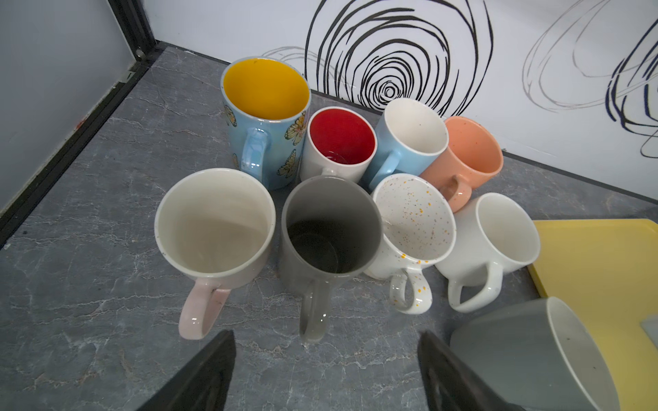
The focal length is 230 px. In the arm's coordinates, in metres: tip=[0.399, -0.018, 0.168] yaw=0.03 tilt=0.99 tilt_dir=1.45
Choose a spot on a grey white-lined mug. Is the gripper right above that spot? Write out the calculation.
Grey white-lined mug: pixel (516, 355)
Where the gripper would land: (287, 344)
Offset right in the picture ≈ 0.181 m
Offset up in the picture ≈ -0.008 m
Picture right, in the arm's axes = (cos(yaw), sin(yaw)) = (cos(0.03), sin(0.03)) = (1.000, 0.030)
Picture up, in the arm's axes = (-sin(yaw), cos(yaw)) = (-0.030, 1.000)
Move = offset right · picture right + offset up · picture up = 0.181 · (1.000, 0.030) + (-0.008) · (-0.030, 1.000) = (0.181, -0.003) m
Goal = tip + move = (0.399, -0.018) + (0.181, -0.003) = (0.580, -0.021) m
Length of the move = √(0.181² + (-0.003)²) = 0.181 m
Lined up (within 0.02 m)? 0.181 ≥ 0.02, so no
